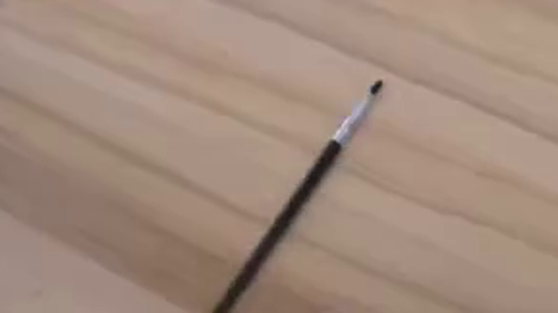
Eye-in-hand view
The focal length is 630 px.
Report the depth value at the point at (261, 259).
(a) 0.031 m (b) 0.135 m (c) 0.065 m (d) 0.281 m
d
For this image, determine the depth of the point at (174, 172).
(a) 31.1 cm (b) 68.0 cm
a
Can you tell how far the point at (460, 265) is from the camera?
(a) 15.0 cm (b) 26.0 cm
b
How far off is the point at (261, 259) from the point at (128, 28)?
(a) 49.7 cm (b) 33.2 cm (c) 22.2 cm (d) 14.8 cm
d
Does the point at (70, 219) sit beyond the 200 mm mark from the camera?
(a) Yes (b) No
a
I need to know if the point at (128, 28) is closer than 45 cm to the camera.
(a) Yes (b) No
a
